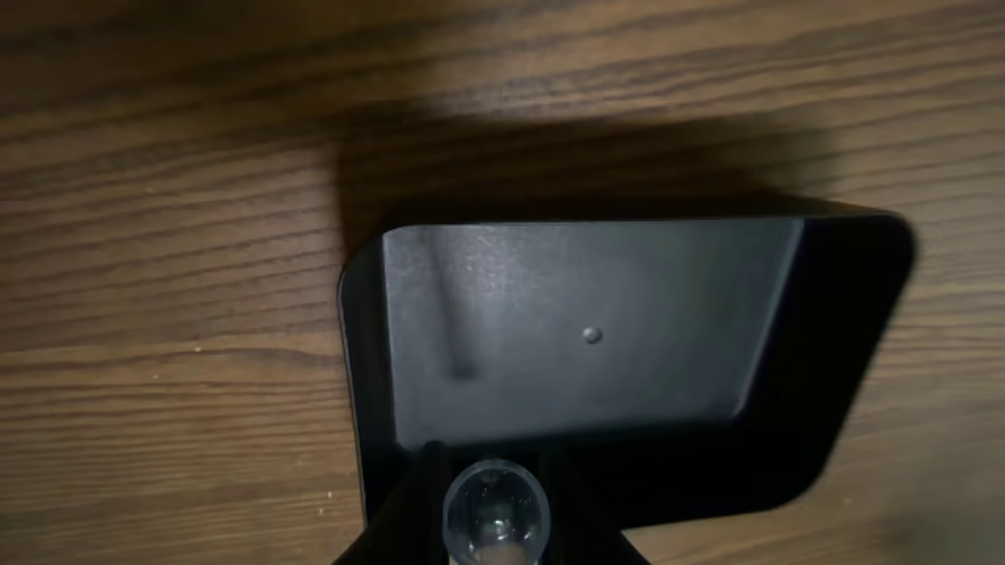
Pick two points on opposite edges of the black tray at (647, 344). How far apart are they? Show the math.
True size ≈ 12.1 cm
Edge pixels: (623, 220), (642, 525)
Apparent size = sqrt((642 - 623)^2 + (525 - 220)^2) = 306 px
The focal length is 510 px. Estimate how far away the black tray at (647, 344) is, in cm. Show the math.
Distance = focal length * true size / apparent size = 510 * 12.1 / 306 = 20.2 cm
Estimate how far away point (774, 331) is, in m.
0.22
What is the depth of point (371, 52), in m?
0.15
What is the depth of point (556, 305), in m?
0.20
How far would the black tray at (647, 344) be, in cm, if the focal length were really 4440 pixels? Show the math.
Distance = focal length * true size / apparent size = 4440 * 12.1 / 306 = 175.6 cm
